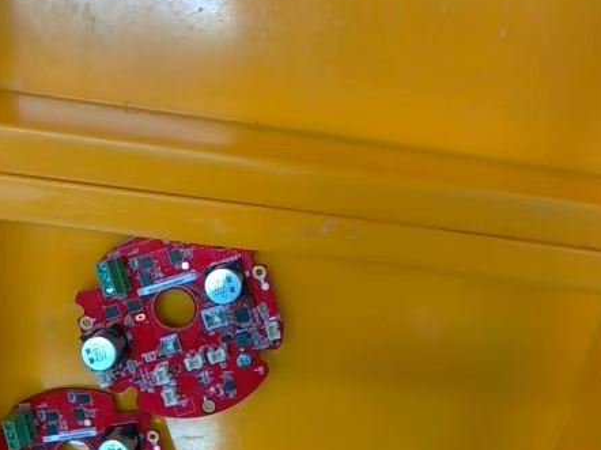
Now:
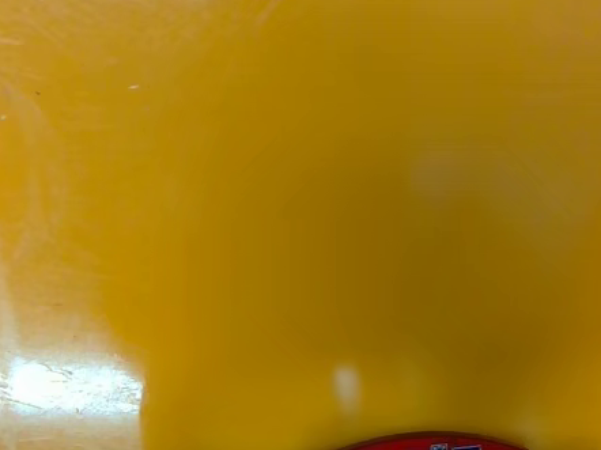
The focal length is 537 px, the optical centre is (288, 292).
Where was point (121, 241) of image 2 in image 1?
out of view
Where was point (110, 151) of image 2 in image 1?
out of view
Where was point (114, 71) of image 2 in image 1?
[324, 441]
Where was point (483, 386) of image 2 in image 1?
out of view
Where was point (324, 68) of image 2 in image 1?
[383, 438]
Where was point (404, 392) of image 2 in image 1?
out of view
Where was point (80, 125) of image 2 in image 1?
out of view
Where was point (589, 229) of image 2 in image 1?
out of view
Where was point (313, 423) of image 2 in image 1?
out of view
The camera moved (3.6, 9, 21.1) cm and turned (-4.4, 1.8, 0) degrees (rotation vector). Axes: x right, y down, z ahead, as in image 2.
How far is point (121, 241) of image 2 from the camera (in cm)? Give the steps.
Same point in image 1: out of view, so can't triangulate
Depth by eye ≈ 9.1 cm
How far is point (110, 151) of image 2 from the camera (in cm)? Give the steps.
Same point in image 1: out of view, so can't triangulate
Depth by eye ≈ 8.5 cm
